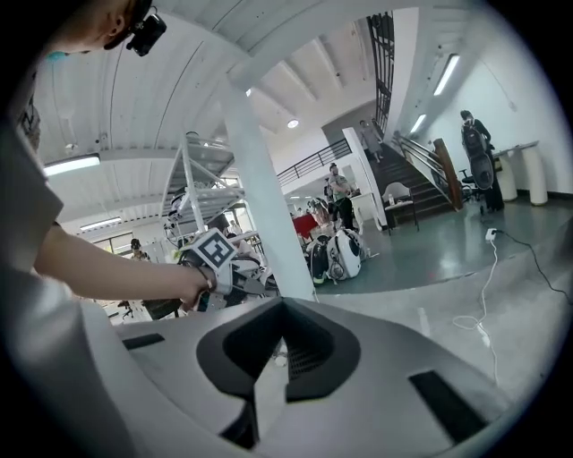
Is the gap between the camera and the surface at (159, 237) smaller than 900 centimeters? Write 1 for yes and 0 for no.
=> 1
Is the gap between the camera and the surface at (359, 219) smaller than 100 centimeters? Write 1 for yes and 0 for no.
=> 0
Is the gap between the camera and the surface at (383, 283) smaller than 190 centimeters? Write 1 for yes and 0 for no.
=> 1
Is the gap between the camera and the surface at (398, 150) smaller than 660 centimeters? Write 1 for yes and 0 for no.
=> 1
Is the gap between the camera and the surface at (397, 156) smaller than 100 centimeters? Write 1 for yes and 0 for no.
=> 0
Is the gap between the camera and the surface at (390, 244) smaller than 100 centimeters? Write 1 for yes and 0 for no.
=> 0
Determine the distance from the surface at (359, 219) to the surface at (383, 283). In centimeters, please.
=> 172 centimeters
